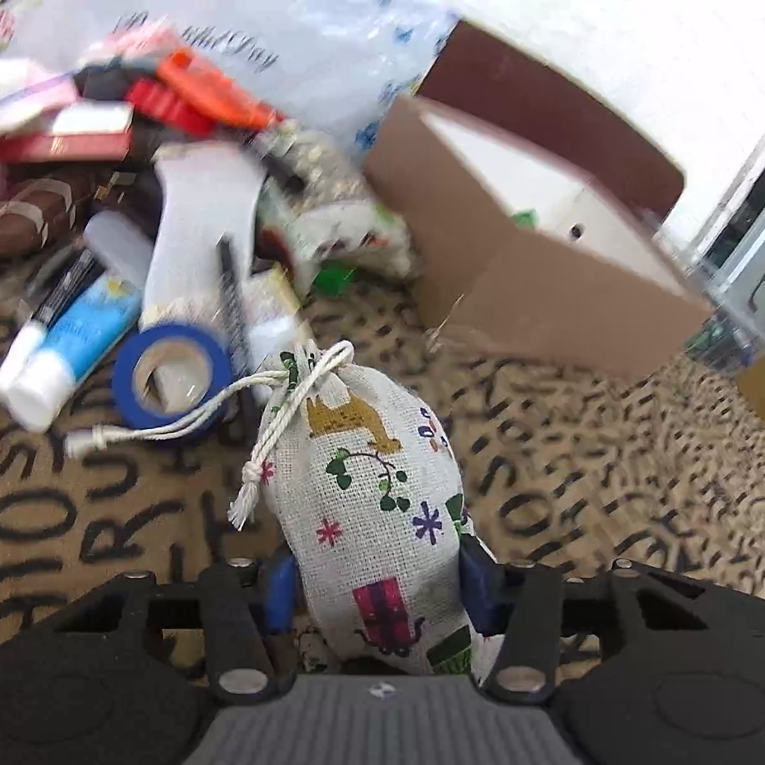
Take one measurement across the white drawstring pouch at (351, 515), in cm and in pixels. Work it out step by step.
True size ≈ 9.2 cm
Opposite edges: (339, 344), (361, 656)
Size in pixels = √((361 − 339)² + (656 − 344)²) = 313 px
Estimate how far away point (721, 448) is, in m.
0.472
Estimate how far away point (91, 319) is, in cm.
20.7
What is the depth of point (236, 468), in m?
0.206
